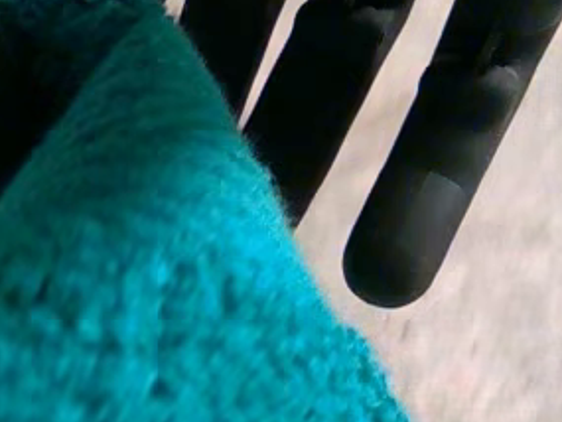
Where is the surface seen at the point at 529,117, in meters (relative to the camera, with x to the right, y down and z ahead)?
(0.236, -0.088, 0.810)

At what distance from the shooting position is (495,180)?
0.785 meters

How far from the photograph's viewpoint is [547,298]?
750mm

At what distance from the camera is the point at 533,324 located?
741 mm

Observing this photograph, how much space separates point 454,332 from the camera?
731 millimetres

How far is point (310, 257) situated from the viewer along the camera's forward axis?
2.436 ft

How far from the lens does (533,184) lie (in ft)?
2.582

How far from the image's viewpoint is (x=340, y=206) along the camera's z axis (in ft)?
2.495

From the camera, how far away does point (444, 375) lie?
71.7cm

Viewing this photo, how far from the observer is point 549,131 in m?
0.807
